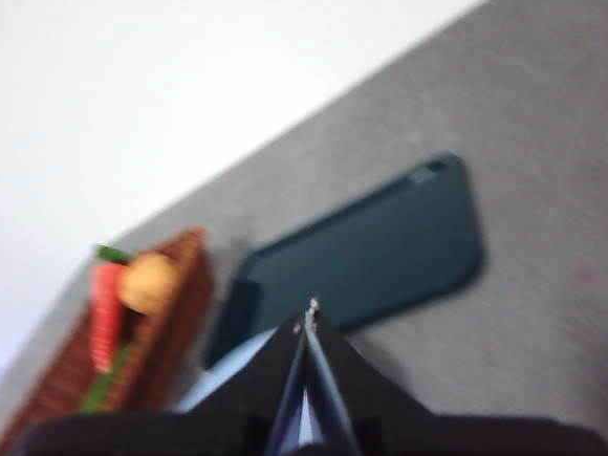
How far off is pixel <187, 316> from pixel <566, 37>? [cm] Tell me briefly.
The estimated distance from pixel <187, 316> to pixel <566, 37> is 46.0 centimetres.
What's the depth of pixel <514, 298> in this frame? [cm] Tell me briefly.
From the lens, pixel <514, 298> is about 28.3 centimetres away.
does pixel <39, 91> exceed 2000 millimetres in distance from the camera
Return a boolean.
False
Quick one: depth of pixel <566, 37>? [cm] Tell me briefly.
The depth of pixel <566, 37> is 45.0 centimetres.
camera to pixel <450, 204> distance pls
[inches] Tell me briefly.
Pixel <450, 204> sits 14.9 inches from the camera.
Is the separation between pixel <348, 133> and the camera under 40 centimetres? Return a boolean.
False
